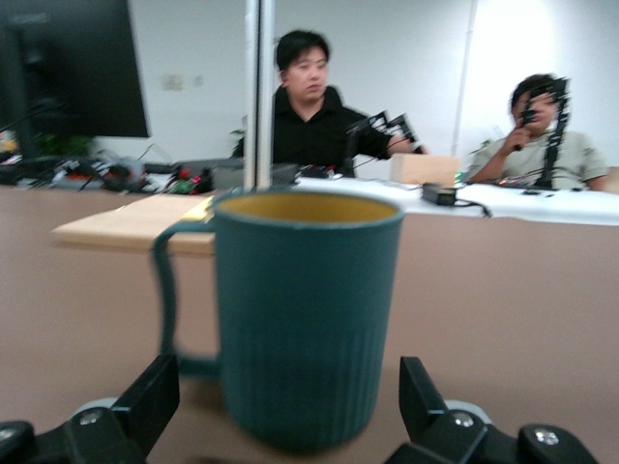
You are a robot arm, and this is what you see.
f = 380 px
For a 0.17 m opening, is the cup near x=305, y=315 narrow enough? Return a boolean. true
